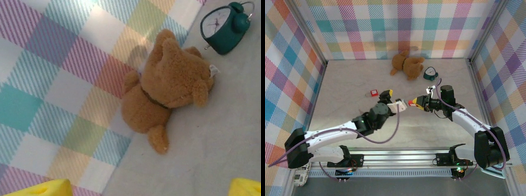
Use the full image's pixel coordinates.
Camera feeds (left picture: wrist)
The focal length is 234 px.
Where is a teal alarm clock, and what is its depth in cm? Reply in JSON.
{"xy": [226, 26], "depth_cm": 44.4}
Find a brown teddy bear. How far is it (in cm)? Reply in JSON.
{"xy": [169, 88], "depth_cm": 45.0}
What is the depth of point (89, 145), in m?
0.615
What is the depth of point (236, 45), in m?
0.469
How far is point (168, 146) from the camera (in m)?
0.502
